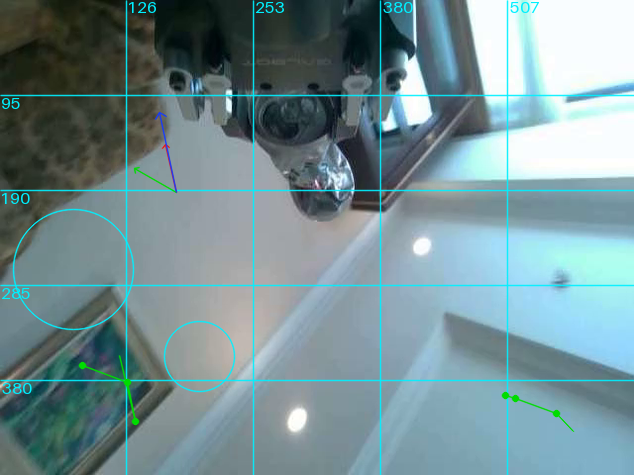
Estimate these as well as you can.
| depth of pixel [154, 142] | 1.72 metres. |
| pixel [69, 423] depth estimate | 1.78 metres. |
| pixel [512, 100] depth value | 3.20 metres. |
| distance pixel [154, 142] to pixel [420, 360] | 1.83 metres. |
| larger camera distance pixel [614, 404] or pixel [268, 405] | Pixel [268, 405]. |
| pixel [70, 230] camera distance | 1.73 metres. |
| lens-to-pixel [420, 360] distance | 2.01 metres. |
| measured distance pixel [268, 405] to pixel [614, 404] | 1.91 metres. |
